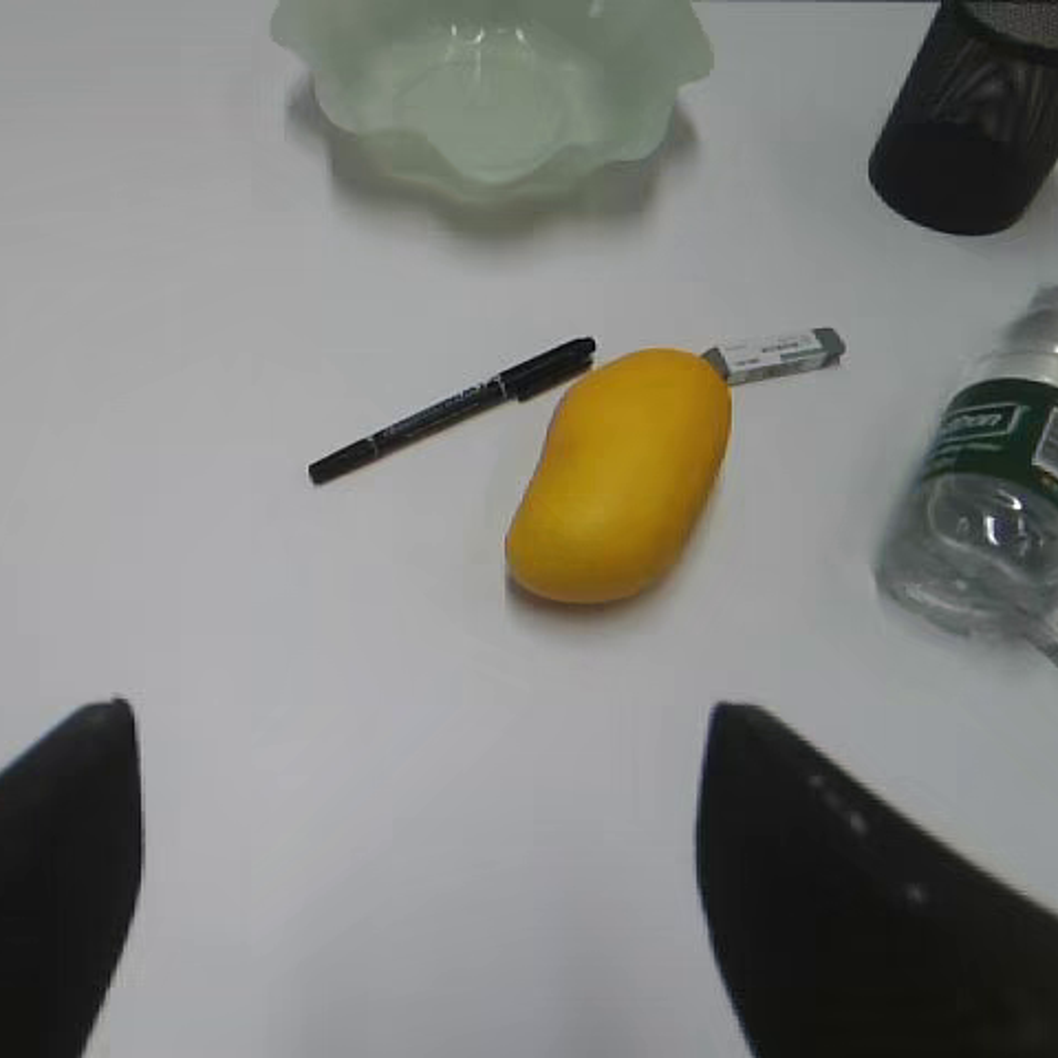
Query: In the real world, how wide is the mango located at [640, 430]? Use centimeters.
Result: 5.8
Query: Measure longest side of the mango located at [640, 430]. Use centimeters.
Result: 10.3
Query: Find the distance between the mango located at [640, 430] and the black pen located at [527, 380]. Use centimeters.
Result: 8.6
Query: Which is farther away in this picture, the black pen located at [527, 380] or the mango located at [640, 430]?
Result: black pen
